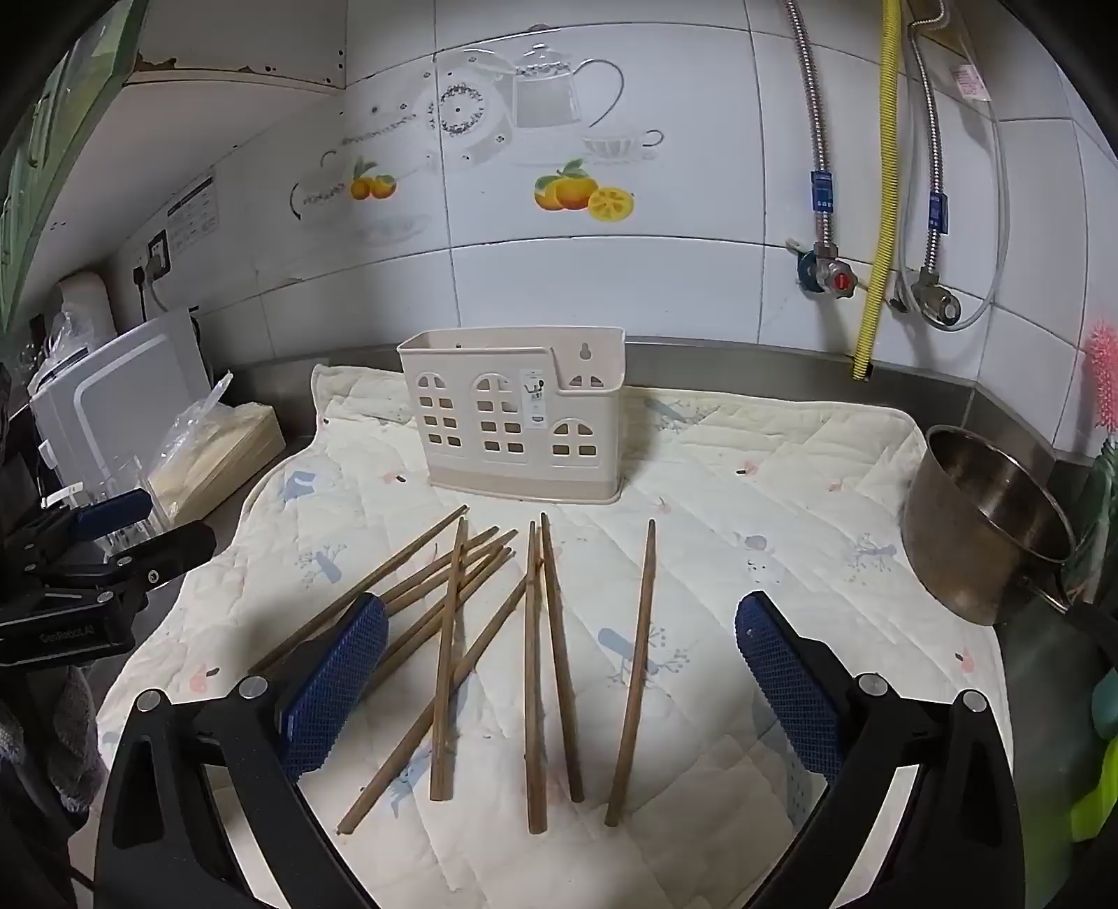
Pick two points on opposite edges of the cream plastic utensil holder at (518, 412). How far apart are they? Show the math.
Physical size ≈ 15.4 cm
Edges: (511, 327), (511, 496)
Apparent size = 496 − 327 = 169 px
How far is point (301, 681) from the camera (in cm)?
6.7
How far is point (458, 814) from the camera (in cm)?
16.5
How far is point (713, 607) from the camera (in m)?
0.272
